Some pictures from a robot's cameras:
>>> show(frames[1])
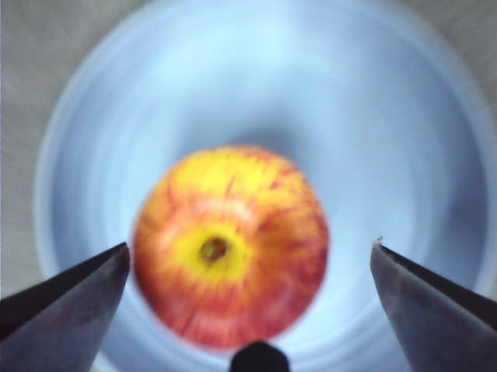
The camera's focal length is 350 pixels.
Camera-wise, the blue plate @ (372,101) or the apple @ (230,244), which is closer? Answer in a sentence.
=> Of the two, the blue plate @ (372,101) and the apple @ (230,244), the one nearest the camera is the apple.
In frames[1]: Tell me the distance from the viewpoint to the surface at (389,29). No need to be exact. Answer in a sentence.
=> Judging by eye, the surface at (389,29) is 17 cm from the camera.
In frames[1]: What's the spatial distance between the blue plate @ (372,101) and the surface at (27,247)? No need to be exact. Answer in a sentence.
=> The actual distance between the blue plate @ (372,101) and the surface at (27,247) is close to 19 cm.
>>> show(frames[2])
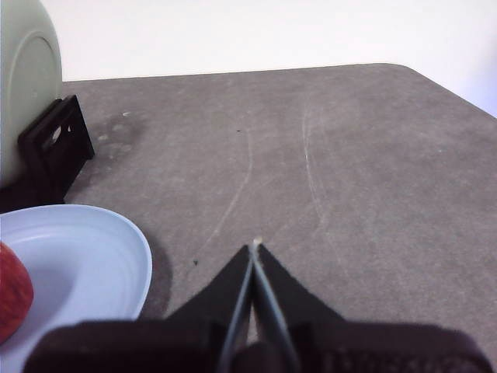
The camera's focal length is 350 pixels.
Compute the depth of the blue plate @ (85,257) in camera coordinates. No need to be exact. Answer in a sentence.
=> Along the camera's viewing axis, the blue plate @ (85,257) is 29 cm out.
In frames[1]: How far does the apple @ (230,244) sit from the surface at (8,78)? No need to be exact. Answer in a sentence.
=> Measured in 3D, the distance from the surface at (8,78) to the apple @ (230,244) is 15 cm.
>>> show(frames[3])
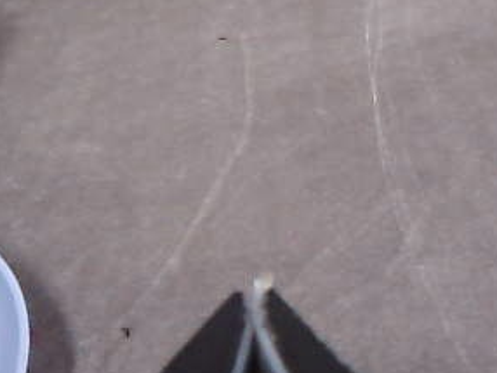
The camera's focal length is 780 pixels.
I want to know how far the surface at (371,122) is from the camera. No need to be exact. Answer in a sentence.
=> Looking through the camera, the surface at (371,122) is about 40 cm away.
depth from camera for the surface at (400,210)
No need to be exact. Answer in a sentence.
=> The distance from the camera to the surface at (400,210) is 34 cm.
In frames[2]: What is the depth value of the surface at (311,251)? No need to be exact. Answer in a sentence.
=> Looking through the camera, the surface at (311,251) is about 29 cm away.
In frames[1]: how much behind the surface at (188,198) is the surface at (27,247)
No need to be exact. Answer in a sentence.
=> Relative to the camera, the surface at (27,247) is deeper than the surface at (188,198) by 7 cm.
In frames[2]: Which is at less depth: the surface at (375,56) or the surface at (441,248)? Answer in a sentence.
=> The surface at (375,56) and the surface at (441,248) differ in depth, and the closer of them is the surface at (441,248).
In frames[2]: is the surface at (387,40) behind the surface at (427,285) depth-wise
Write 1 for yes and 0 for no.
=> 1
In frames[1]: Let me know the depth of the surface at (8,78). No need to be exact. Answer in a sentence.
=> The z-distance from the camera to the surface at (8,78) is 18 cm.
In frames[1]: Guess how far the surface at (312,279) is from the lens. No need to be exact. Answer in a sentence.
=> The range from the camera to the surface at (312,279) is 11 cm.
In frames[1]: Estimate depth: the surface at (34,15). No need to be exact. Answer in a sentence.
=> Looking through the camera, the surface at (34,15) is about 18 cm away.
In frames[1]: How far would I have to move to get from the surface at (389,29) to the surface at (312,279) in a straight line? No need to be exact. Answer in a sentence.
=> In the real scene, the surface at (389,29) and the surface at (312,279) are separated by 13 cm, point to point.
